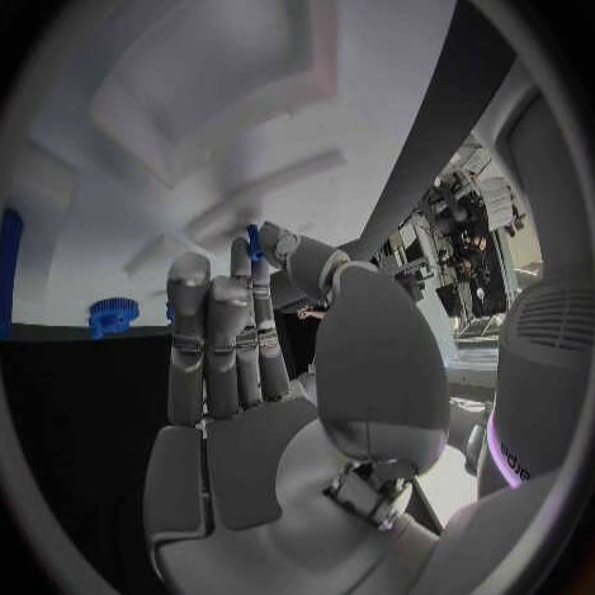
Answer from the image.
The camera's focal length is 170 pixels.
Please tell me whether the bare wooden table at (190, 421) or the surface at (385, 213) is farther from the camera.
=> not in view
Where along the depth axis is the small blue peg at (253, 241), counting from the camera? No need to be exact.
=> 12 cm
